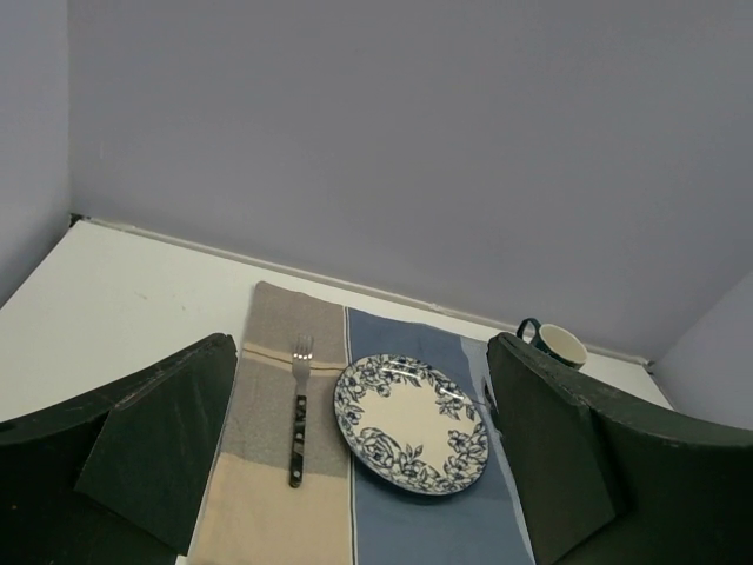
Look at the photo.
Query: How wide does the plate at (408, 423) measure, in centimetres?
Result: 20.9 cm
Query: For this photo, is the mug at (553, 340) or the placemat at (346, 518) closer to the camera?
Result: the placemat
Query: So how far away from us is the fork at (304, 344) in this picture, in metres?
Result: 0.636 m
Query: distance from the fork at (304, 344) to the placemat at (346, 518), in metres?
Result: 0.242 m
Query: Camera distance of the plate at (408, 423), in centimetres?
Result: 59.6 cm
